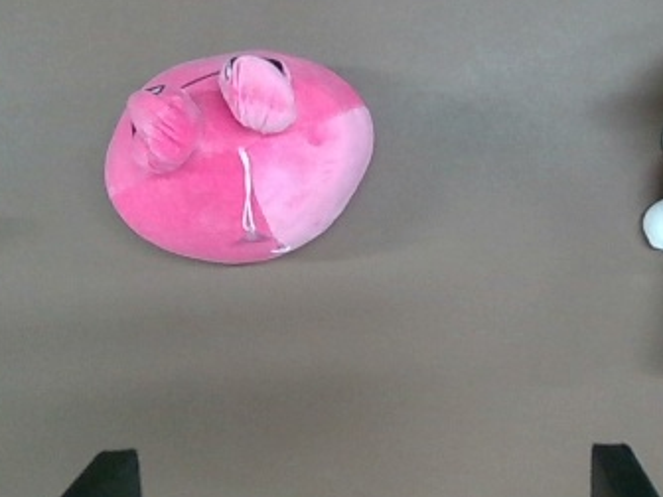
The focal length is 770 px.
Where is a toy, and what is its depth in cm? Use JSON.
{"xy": [239, 154], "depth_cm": 47.0}
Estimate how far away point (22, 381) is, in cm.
62.7
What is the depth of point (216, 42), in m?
0.620
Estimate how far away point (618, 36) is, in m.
0.621
